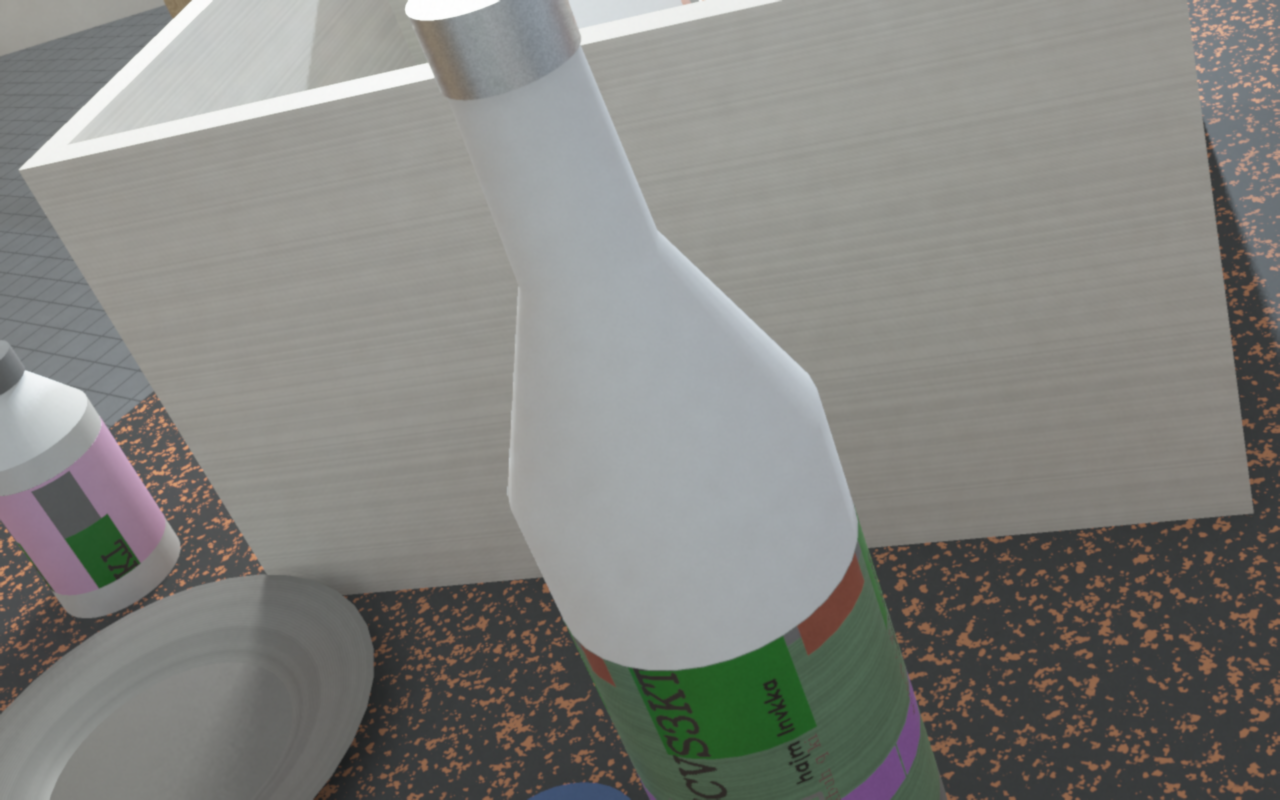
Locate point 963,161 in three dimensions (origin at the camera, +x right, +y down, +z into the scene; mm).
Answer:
(100, -74, 480)

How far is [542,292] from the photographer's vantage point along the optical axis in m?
0.321

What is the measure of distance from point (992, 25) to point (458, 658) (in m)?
0.318

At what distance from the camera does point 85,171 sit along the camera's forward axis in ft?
1.825

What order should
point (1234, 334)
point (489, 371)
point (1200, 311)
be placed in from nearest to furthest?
1. point (1200, 311)
2. point (489, 371)
3. point (1234, 334)

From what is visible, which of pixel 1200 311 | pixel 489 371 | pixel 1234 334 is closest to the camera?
pixel 1200 311

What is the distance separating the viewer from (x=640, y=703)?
1.194ft

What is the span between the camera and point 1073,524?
1.838 feet

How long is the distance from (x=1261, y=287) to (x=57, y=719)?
1.741ft

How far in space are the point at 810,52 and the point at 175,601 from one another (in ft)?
1.258

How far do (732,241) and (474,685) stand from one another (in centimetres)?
20.5

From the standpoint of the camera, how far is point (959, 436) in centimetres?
54.6

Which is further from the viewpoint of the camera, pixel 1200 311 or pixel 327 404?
pixel 327 404

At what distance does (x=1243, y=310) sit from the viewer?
0.631m

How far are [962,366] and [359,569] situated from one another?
276mm

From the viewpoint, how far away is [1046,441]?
540 millimetres

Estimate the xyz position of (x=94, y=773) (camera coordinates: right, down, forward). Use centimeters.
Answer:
(-21.9, 15.0, 62.2)

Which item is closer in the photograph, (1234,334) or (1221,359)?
(1221,359)

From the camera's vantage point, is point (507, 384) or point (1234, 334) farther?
point (1234, 334)

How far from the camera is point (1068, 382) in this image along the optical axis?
523 millimetres

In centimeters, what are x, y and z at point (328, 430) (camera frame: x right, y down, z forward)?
(-12.3, 1.2, 61.1)

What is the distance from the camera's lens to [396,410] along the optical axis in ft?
1.957

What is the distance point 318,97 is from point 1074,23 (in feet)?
0.805
